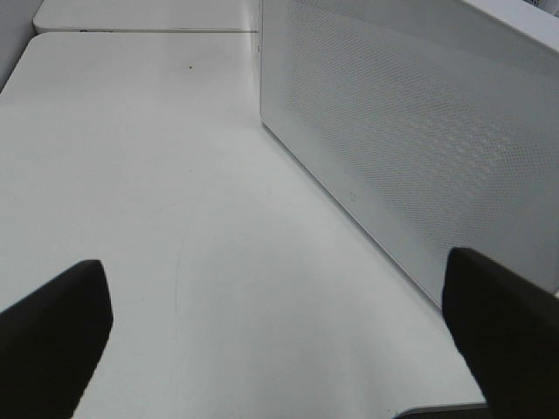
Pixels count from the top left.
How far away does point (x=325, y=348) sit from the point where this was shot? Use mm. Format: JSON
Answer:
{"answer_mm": 374}
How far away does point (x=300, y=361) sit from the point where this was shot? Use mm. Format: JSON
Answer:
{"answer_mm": 366}
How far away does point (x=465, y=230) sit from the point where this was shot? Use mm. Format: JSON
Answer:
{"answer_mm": 328}
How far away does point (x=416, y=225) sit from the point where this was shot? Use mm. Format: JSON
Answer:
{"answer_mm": 376}
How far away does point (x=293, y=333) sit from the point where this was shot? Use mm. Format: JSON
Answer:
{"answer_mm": 381}
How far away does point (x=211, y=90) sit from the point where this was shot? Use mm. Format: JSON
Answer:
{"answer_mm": 604}
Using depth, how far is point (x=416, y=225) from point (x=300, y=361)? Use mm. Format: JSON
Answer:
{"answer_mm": 153}
